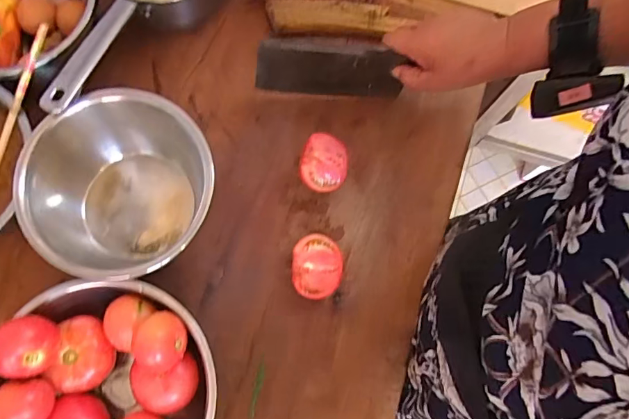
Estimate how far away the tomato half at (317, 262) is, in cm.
49.5
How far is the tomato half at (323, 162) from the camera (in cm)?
51.8
